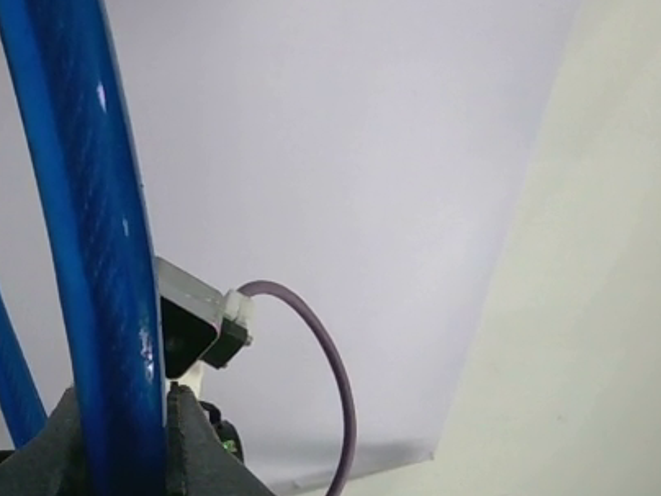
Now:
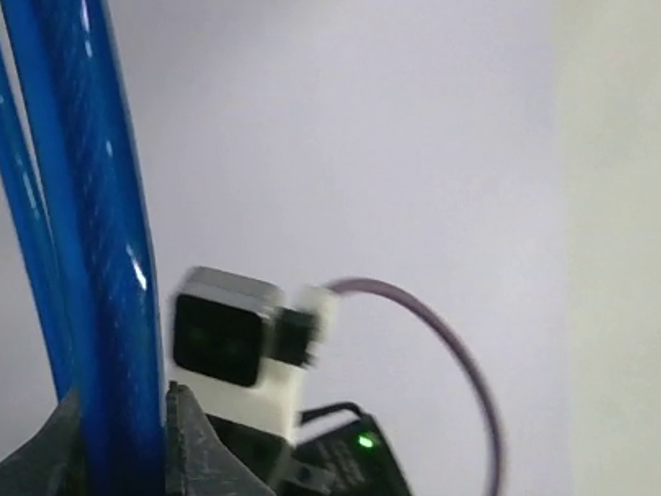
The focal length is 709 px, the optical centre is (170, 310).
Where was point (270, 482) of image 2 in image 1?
moved
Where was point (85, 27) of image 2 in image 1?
moved
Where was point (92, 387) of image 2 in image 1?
on the gripper
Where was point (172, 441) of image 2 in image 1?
on the gripper
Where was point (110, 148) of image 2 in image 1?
moved
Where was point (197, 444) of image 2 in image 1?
on the gripper
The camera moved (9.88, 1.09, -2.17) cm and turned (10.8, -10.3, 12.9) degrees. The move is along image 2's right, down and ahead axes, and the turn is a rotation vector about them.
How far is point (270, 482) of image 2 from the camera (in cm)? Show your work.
Same point in image 1: it moved, so can't triangulate
Depth by eye ≈ 27.2 cm
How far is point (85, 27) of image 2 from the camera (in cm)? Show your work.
Same point in image 1: it moved, so can't triangulate
Depth by eye ≈ 8.0 cm
